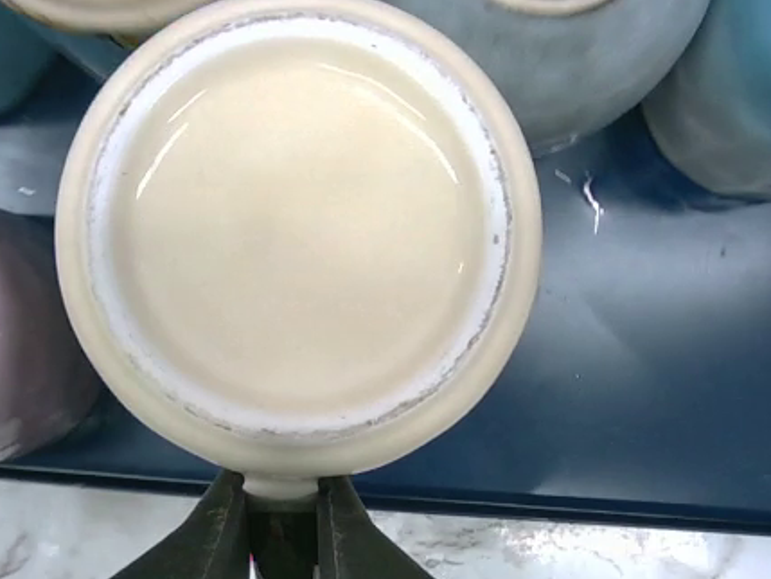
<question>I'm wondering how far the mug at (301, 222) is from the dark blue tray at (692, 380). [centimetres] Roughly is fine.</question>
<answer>20 cm.</answer>
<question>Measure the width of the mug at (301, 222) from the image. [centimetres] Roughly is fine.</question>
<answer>8 cm.</answer>
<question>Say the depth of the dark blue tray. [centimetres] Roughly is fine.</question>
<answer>25 cm.</answer>
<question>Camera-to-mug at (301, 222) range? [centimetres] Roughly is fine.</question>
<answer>11 cm.</answer>
